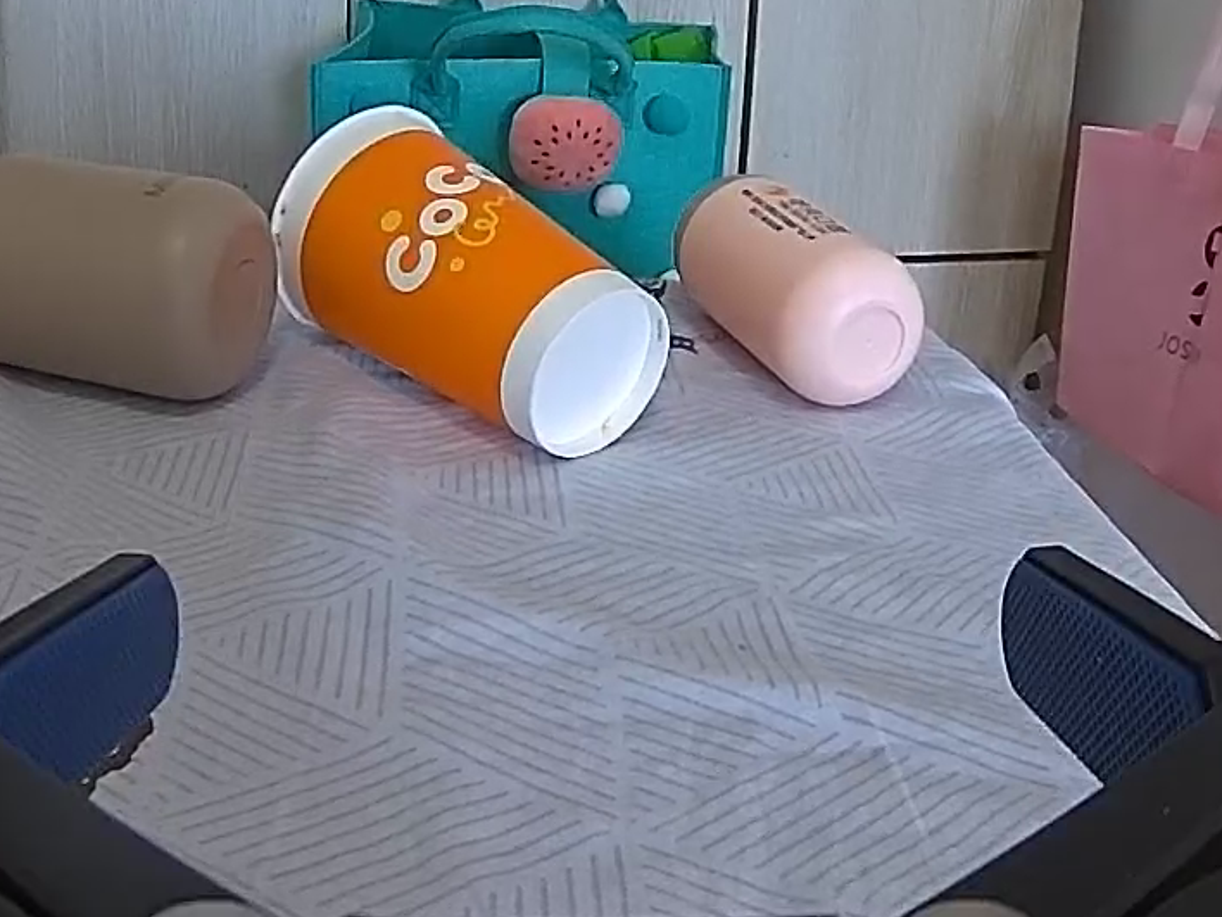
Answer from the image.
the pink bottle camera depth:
16.7 inches.
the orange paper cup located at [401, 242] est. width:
2.6 inches.
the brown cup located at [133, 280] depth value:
15.0 inches.
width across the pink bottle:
2.2 inches.
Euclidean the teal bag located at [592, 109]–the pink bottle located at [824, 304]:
17.8 inches.
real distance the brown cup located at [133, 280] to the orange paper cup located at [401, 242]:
3.4 inches.
